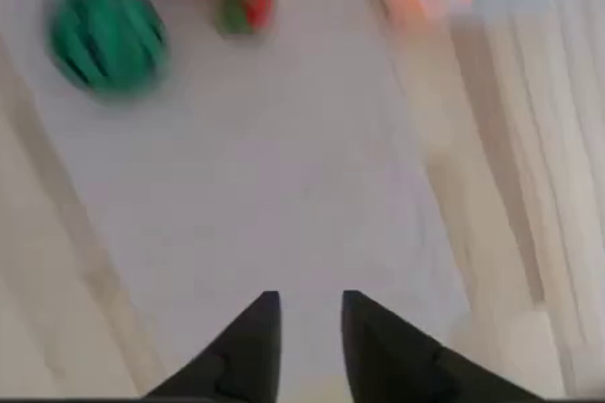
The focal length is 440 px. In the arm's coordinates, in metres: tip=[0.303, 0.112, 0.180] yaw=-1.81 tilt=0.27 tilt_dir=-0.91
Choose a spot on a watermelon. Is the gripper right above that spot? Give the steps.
Watermelon: at (108, 40)
Spot straight below the gripper: (244, 219)
Offset right in the image: about -0.072 m
Offset up in the image: about 0.099 m
Image right, in the arm's axes = (cos(yaw), sin(yaw)) = (cos(-1.81), sin(-1.81)) = (-0.237, -0.972)
Image up, in the arm's axes = (-sin(yaw), cos(yaw)) = (0.972, -0.237)
Move = offset right * image right + offset up * image up = -0.072 * (-0.237, -0.972) + 0.099 * (0.972, -0.237) = (0.113, 0.047) m
Target = tip + move = (0.303, 0.112) + (0.113, 0.047) = (0.416, 0.159) m
Length of the move = sqrt(0.113^2 + 0.047^2) = 0.122 m
Lined up (within 0.02 m)? 0.122 >= 0.02, so no
